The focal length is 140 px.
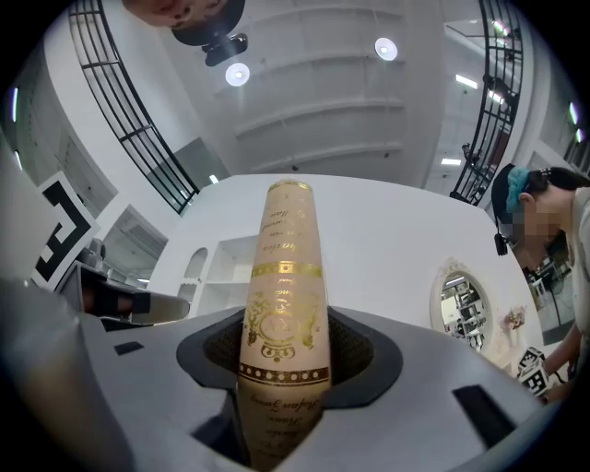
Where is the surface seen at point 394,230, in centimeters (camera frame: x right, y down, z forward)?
(75.7, -3.9, 93.0)

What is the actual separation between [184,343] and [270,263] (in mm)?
70

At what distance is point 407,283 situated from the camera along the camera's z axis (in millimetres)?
692

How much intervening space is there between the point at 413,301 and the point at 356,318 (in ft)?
2.969

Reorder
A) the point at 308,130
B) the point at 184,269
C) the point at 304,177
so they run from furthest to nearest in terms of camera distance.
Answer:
the point at 308,130
the point at 304,177
the point at 184,269

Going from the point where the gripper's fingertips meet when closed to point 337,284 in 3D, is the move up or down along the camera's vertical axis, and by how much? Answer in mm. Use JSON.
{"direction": "down", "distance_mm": 244}

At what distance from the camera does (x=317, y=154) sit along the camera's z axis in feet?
12.461

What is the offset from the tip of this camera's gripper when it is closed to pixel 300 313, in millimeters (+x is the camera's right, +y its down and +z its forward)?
(10, -5, -28)

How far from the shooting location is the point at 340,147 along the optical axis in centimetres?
372.0

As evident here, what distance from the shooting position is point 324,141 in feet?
11.733

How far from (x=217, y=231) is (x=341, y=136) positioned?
4228 mm

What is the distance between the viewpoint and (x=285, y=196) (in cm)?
11.8

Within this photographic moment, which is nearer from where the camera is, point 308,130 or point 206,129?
point 206,129

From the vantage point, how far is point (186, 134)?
6.656 feet

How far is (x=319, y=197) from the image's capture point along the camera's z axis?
4.453 feet

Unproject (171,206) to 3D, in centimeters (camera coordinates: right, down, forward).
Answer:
(-198.0, -47.0, 179.6)

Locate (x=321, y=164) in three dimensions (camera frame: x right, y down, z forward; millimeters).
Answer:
(834, -2245, 4048)

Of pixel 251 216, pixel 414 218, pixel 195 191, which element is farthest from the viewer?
pixel 195 191

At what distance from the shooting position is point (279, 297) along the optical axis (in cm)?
8.3

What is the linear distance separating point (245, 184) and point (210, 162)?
81.55 inches

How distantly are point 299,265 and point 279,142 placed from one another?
4348mm

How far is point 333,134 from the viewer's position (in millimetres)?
3440

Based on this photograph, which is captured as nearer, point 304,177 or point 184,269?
point 184,269

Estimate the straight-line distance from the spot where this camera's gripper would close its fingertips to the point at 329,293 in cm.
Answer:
76.9

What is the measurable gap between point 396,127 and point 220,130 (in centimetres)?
503.8

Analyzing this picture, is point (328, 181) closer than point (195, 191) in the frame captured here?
Yes

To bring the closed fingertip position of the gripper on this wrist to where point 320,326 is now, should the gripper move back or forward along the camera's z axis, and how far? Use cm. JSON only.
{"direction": "back", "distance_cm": 2.6}
